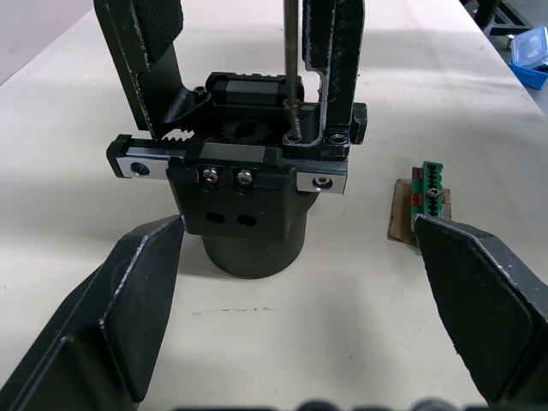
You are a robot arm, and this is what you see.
sensor-to-spot at pixel column 312, row 153 distance - 10 cm
the spot at pixel column 527, row 300 or the spot at pixel column 333, row 49 in front - the spot at pixel column 527, row 300
the spot at pixel column 346, row 213 distance from viewpoint - 17 cm
the spot at pixel column 376, row 285 distance from lens - 14 cm
depth reading for the spot at pixel column 262, row 109 - 12 cm
